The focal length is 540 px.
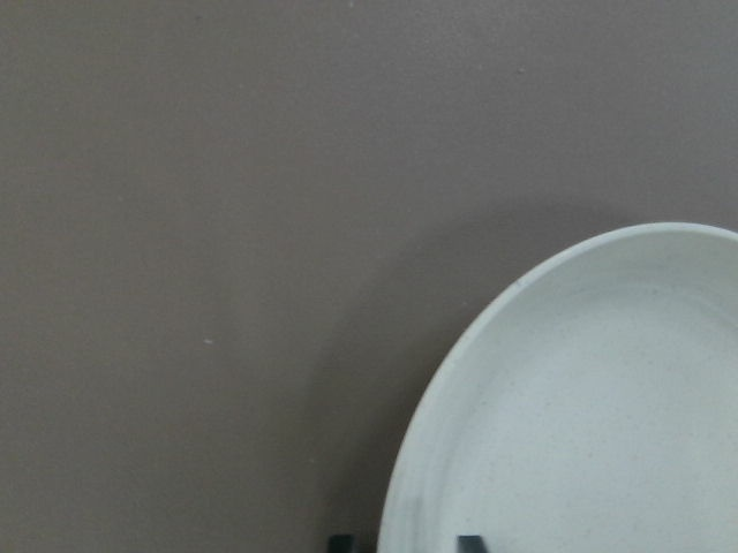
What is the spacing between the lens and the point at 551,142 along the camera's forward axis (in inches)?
7.63

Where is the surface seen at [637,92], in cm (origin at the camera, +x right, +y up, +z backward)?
(10.3, 7.2, -20.6)

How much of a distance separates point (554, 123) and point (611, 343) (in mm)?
81

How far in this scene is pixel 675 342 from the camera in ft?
0.625

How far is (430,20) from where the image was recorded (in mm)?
185

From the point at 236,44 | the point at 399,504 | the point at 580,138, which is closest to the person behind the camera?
the point at 399,504

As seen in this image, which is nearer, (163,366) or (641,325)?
(163,366)

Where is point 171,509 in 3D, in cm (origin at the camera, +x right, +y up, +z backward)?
(-5.6, -6.5, -15.2)

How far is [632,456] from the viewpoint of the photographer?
0.599 feet

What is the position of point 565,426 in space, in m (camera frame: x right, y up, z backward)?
(0.065, -0.049, -0.177)

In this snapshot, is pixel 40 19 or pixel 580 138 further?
pixel 580 138

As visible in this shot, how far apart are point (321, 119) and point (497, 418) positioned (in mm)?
111

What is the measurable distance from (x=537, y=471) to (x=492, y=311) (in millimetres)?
57

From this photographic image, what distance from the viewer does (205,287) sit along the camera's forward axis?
0.522 ft

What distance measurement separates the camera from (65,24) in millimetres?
155

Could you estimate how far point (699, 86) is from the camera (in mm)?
214

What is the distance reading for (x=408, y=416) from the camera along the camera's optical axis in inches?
6.76

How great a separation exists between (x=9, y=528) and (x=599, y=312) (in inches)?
7.30

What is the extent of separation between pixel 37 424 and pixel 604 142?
207mm

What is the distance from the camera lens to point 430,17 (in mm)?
185

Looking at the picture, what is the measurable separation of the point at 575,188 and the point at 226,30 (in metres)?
0.131

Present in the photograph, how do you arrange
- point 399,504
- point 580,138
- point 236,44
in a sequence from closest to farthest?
point 399,504 → point 236,44 → point 580,138
